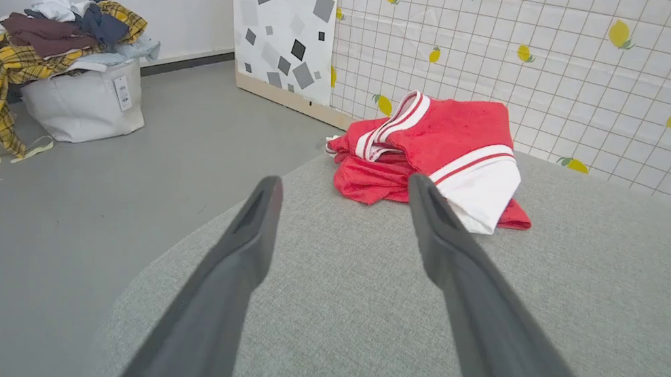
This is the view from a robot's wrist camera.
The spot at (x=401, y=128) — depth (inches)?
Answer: The depth is 14.5 in.
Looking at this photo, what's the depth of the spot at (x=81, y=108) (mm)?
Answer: The spot at (x=81, y=108) sits about 1067 mm away.
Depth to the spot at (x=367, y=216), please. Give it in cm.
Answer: Depth: 33.1 cm.
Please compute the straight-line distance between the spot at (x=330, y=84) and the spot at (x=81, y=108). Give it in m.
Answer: Straight line: 0.866 m.
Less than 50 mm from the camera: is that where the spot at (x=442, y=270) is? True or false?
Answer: false
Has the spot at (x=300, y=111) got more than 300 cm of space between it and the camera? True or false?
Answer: false
